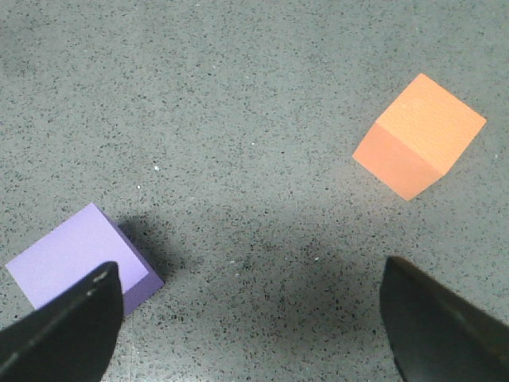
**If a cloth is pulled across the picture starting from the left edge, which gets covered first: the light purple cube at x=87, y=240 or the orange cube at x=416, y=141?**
the light purple cube

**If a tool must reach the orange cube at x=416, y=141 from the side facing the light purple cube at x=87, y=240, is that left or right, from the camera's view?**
left

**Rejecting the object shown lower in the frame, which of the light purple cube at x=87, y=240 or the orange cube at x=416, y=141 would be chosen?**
the orange cube

